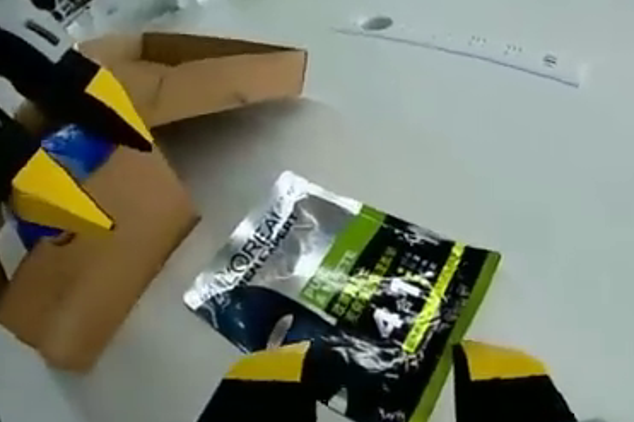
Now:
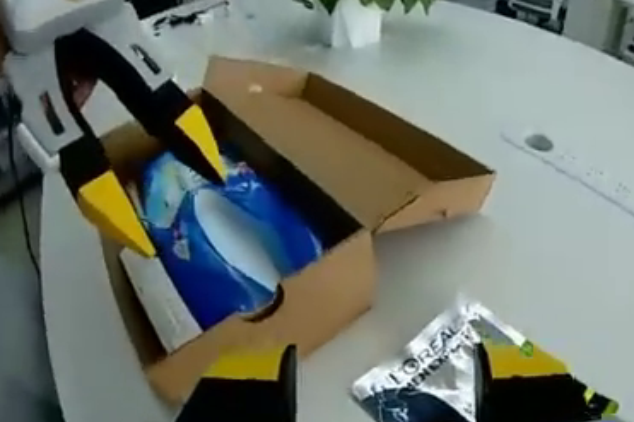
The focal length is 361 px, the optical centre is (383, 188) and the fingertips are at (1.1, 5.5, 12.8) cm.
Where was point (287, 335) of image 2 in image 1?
[119, 262]
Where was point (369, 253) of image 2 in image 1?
[166, 166]
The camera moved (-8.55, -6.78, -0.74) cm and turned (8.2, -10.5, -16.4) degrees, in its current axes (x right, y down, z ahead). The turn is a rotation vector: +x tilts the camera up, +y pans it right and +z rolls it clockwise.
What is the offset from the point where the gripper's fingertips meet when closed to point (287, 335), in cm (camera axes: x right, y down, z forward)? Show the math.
Same point in image 1: (119, 262)
Lens distortion: too large to triangulate
Depth by eye ≈ 20.3 cm
Right of the camera ≈ -5.9 cm
Down from the camera ≈ 9.1 cm
Offset = (right, down, depth) − fingertips = (-5.9, 9.1, 20.3) − (1.1, 5.5, 12.8) = (-7.0, 3.6, 7.5) cm
Between the fingers? no
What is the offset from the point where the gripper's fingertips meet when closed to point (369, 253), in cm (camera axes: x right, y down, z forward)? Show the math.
Same point in image 1: (166, 166)
Lens distortion: too large to triangulate
Depth by eye ≈ 22.3 cm
Right of the camera = (x − centre x) × depth / focal length = (369 − 383) × 22.3 / 361 = -0.9 cm
Down from the camera = (y − centre y) × depth / focal length = (253 − 188) × 22.3 / 361 = 4.0 cm
Offset = (right, down, depth) − fingertips = (-0.9, 4.0, 22.3) − (1.1, 5.5, 12.8) = (-2.0, -1.5, 9.5) cm
Between the fingers? no
